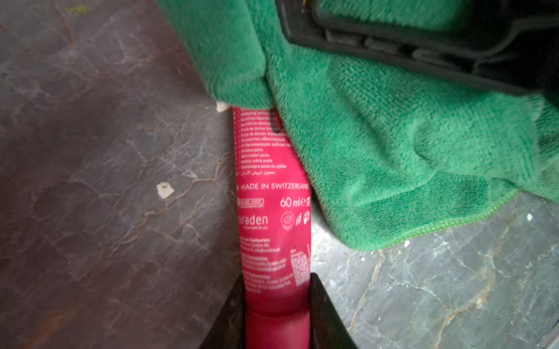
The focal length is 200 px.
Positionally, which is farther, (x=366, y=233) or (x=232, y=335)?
(x=366, y=233)

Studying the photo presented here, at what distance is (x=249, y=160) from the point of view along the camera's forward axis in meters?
0.082

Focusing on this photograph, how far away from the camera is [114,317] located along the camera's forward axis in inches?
3.48

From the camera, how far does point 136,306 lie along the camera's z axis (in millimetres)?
90

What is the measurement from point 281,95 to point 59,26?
102 millimetres

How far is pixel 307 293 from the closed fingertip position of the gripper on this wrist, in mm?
19

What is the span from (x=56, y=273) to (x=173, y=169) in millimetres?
63

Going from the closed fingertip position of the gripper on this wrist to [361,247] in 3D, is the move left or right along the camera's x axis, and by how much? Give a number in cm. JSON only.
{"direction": "right", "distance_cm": 4.3}

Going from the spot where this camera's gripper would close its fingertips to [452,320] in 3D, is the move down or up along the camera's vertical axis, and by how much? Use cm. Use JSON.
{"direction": "down", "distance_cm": 3.8}

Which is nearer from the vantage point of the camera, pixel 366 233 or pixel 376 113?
pixel 376 113

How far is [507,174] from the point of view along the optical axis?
0.083 meters

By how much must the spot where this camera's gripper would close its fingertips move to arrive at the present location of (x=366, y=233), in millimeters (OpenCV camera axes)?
(45, -21, 5)

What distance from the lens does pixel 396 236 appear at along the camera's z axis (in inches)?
4.00

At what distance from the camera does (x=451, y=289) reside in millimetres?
124

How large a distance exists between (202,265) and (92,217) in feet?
0.171

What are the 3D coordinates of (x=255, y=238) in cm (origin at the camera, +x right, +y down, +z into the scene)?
(-0.9, 2.4, 7.8)

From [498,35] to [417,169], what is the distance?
4.8 centimetres

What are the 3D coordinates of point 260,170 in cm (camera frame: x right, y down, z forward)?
(-0.7, -0.1, 8.1)

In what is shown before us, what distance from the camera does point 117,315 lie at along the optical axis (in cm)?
8.9

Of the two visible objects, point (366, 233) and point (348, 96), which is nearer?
point (348, 96)

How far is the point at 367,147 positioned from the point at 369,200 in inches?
1.02

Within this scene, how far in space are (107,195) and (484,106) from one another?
154 mm

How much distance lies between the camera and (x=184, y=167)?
9.4cm

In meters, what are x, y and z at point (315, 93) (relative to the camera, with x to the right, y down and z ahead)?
(0.016, -0.031, 0.081)

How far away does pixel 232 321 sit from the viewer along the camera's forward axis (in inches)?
2.64
